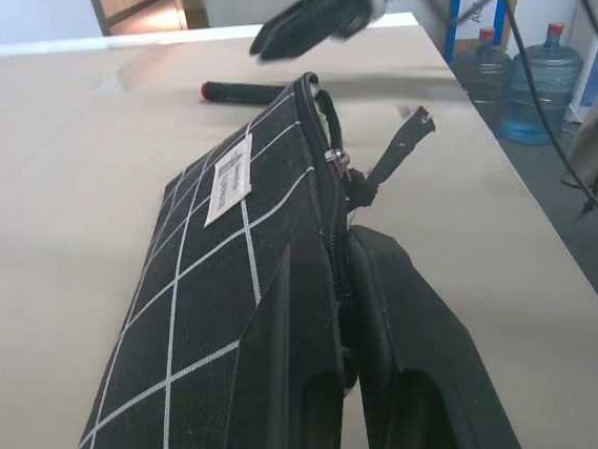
**Question:** How much distance separates the camera from the surface at (x=188, y=335)?
**Answer:** Around 14.1 cm.

**Question:** How far from the camera would you say the surface at (x=115, y=398) is?
**Answer:** Around 15.3 cm.

**Question:** Tell me the distance from the camera to the surface at (x=432, y=318).
**Answer:** Around 6.6 cm.

